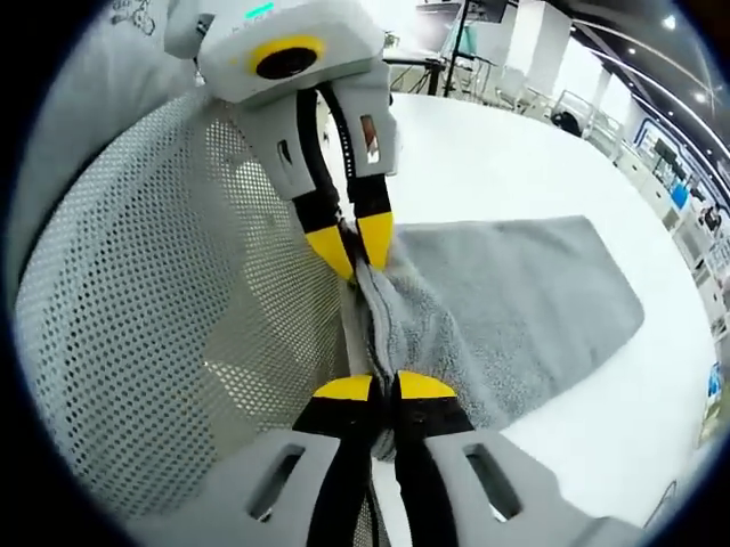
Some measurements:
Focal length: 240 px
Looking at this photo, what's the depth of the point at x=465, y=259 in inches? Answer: About 7.6 inches.
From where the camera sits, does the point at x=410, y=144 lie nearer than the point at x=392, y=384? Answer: No.
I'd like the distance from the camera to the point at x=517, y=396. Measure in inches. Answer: About 5.2 inches.
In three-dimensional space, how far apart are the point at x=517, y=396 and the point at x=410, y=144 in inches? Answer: About 14.2 inches.
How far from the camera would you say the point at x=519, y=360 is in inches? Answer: About 5.8 inches.
